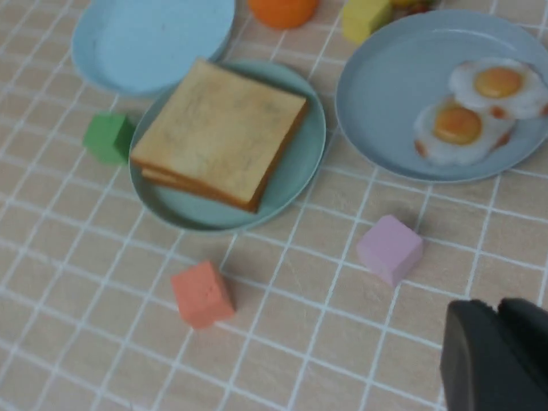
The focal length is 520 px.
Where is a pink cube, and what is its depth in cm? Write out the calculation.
Position in the image: (390, 248)
Endpoints: (370, 272), (408, 227)
Apparent span = √((408 - 370)² + (272 - 227)²) = 59 px
Real span ≈ 4.6 cm
Depth = focal length · real span / apparent span = 520 · 4.6 / 59 = 40.5 cm
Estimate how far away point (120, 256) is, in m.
0.47
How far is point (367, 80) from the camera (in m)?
0.49
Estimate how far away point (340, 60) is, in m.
0.52
